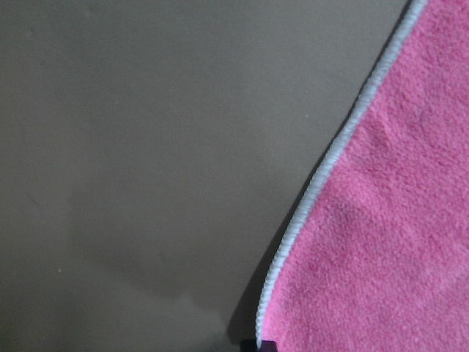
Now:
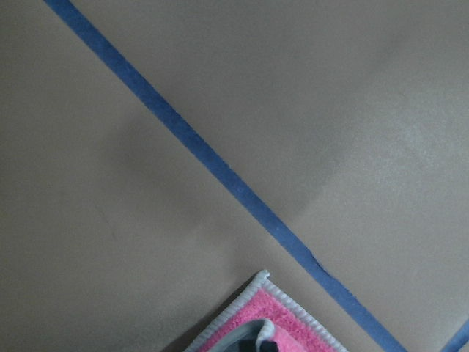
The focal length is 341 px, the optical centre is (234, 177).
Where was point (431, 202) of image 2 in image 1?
out of view
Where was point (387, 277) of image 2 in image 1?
out of view
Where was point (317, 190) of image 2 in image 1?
out of view
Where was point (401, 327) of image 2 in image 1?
out of view
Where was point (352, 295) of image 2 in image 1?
out of view
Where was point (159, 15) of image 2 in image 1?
out of view
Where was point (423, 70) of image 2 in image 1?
out of view
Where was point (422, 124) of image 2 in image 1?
out of view
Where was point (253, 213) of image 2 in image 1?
out of view
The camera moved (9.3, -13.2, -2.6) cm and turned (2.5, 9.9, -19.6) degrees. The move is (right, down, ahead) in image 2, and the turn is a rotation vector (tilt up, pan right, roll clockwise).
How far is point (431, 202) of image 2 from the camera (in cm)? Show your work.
Match in image 1: out of view, so can't triangulate
Estimated depth ≈ 21.4 cm
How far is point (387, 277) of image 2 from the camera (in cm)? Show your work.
Match in image 1: out of view, so can't triangulate
Estimated depth ≈ 21.2 cm
